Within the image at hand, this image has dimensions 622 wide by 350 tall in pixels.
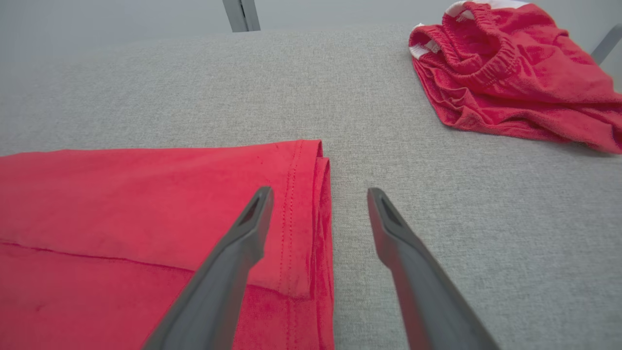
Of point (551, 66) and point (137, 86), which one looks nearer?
point (551, 66)

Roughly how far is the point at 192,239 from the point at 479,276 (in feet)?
0.571

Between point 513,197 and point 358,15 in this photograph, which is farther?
point 358,15

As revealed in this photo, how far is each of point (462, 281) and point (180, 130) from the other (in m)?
0.245

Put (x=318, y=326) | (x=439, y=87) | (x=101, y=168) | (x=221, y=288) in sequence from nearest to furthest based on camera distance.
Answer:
(x=221, y=288), (x=318, y=326), (x=101, y=168), (x=439, y=87)

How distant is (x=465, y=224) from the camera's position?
0.511 feet

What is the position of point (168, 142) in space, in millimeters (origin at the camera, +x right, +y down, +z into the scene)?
(-125, -28, 210)

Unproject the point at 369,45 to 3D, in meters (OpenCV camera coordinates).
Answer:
(0.071, -0.155, 0.286)

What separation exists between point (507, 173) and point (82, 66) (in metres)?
0.507

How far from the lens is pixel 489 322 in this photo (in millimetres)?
128

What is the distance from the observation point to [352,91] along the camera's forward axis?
23.3 centimetres

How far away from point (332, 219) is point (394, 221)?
82mm

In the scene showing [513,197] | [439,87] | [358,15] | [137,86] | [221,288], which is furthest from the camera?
[358,15]

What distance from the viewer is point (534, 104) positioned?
0.181 metres

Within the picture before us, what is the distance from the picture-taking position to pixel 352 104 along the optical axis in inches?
8.74

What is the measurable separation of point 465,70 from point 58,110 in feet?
1.379

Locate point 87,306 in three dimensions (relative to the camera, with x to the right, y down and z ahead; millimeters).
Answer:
(-132, 78, 136)

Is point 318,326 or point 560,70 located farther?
point 560,70

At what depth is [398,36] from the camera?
0.300 meters

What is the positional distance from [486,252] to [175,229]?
0.195 meters

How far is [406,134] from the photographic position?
198 mm

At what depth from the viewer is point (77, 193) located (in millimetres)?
174

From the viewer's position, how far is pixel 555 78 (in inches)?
6.76
